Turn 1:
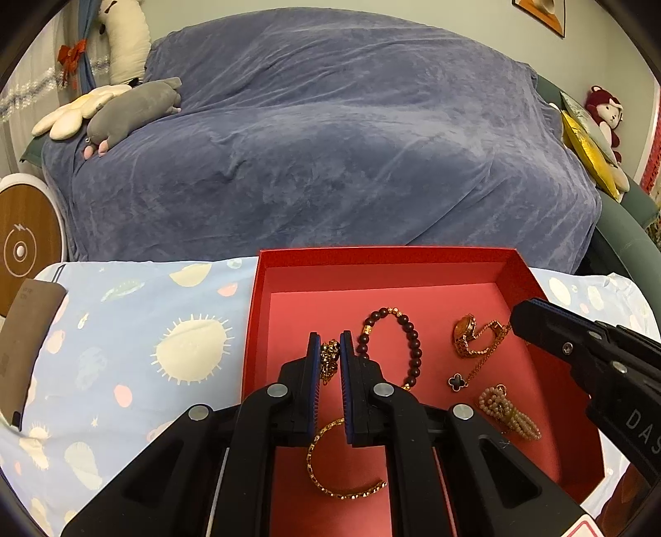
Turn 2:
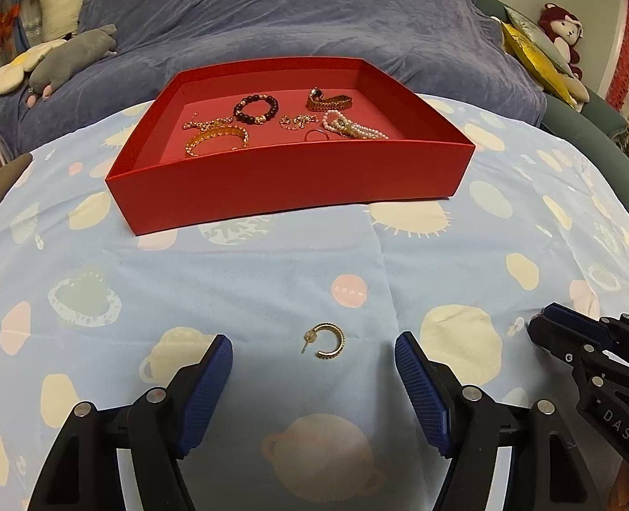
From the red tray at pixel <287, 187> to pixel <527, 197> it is 24.5 cm.
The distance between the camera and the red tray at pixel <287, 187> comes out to 16.4 cm.
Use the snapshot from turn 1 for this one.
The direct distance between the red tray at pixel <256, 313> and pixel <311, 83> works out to 91.2 cm.
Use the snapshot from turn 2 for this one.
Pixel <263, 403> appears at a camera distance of 10.8 cm.
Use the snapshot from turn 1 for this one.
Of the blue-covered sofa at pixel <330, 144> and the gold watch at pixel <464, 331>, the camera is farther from the blue-covered sofa.
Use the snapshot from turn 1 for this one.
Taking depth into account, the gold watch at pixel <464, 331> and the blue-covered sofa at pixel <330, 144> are 52.7 cm apart.
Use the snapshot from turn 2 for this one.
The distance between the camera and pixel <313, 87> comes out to 32.4 cm.
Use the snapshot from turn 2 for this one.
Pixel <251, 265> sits 15.3 cm from the camera.
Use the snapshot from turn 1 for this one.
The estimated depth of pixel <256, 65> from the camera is 71.0 cm.
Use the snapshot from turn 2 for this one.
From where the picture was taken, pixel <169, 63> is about 57.7 cm away.
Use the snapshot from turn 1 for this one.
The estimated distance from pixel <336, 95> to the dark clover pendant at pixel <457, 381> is 92.3 cm.
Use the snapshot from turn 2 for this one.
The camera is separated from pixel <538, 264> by 16.9 cm.
